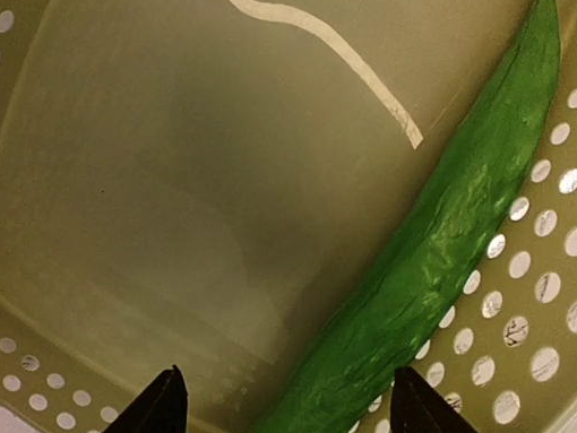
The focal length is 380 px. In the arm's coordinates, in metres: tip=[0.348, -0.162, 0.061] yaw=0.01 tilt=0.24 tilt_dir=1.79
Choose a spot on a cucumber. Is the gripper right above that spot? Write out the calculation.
Cucumber: pixel (373, 336)
Spot straight below the gripper: (294, 304)
Offset right in the picture: about 0.027 m
Offset up in the picture: about 0.000 m
Picture right, in the arm's axes = (cos(yaw), sin(yaw)) = (cos(0.01), sin(0.01)) = (1.000, 0.010)
Picture up, in the arm's axes = (-sin(yaw), cos(yaw)) = (-0.010, 1.000)
Move = offset right * picture right + offset up * picture up = 0.027 * (1.000, 0.010) + 0.000 * (-0.010, 1.000) = (0.027, 0.000) m
Goal = tip + move = (0.348, -0.162) + (0.027, 0.000) = (0.375, -0.162) m
Distance to move = sqrt(0.027^2 + 0.000^2) = 0.027 m
Lined up (within 0.02 m)? 0.027 >= 0.02, so no
